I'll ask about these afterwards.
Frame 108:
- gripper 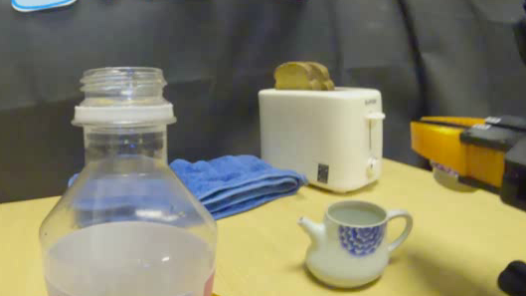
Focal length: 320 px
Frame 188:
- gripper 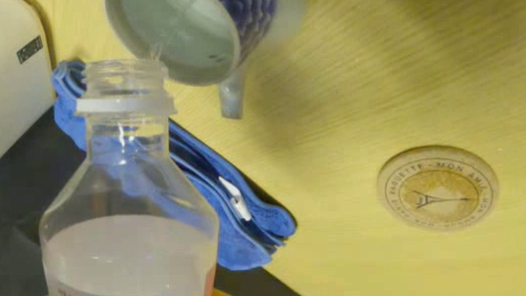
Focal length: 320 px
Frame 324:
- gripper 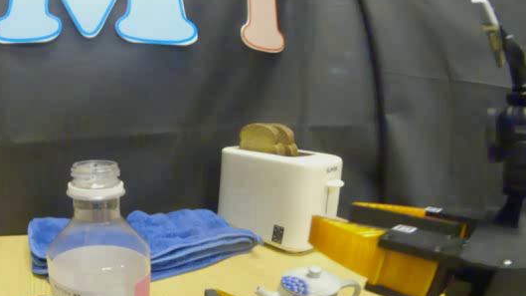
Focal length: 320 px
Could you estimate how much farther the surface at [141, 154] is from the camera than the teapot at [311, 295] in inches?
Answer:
9.9
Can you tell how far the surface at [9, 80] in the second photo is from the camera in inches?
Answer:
9.4
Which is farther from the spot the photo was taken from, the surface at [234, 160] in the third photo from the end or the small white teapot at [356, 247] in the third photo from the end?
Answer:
surface at [234, 160] in the third photo from the end
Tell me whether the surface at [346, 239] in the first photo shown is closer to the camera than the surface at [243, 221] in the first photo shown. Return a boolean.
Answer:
True
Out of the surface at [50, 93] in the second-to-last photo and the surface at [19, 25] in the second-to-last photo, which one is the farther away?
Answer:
surface at [50, 93] in the second-to-last photo
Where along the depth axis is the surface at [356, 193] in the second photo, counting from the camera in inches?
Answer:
11.9
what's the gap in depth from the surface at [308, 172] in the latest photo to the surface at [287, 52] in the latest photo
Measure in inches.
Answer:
8.9
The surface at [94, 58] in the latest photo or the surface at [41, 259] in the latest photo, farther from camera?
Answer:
surface at [94, 58] in the latest photo
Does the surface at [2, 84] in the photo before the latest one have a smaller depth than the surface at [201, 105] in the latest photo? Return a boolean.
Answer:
True
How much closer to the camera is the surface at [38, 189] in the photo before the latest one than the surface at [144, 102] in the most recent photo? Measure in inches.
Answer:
6.3
